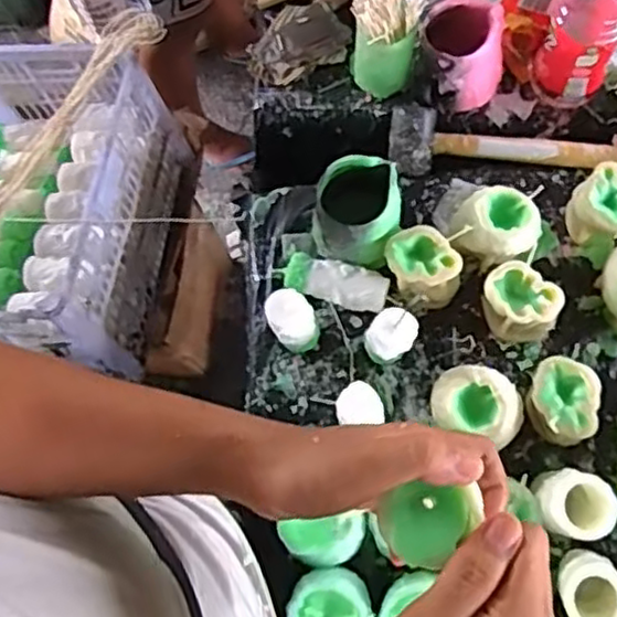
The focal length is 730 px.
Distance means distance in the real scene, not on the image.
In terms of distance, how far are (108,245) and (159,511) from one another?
494 millimetres

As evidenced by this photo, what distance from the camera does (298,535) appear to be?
65.0 cm

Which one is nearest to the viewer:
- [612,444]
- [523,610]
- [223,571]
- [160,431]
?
[523,610]

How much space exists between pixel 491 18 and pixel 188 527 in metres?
0.55

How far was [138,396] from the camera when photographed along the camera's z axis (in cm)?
42.4

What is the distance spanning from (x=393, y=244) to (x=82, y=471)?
0.38m

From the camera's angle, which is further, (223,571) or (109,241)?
(109,241)

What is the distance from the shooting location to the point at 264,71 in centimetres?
83.9

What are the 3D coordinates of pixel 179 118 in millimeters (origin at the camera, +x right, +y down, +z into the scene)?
(-200, -297, 1122)

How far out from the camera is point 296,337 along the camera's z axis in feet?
2.29

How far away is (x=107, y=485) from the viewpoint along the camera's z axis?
0.43m

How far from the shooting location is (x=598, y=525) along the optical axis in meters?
0.61

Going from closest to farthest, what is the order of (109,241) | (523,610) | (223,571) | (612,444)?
(523,610)
(223,571)
(612,444)
(109,241)

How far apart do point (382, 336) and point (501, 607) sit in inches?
13.69

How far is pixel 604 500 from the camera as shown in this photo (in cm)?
61.2

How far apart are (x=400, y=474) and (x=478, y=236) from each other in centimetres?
37.7

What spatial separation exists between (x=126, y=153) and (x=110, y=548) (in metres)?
0.63

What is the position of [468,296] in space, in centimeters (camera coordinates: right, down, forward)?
(16.7, -1.5, 75.4)

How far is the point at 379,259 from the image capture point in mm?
757

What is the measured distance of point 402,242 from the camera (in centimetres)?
70.4

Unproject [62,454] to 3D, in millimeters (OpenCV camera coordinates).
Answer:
(-128, 74, 409)

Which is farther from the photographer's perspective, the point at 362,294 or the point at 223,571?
the point at 362,294
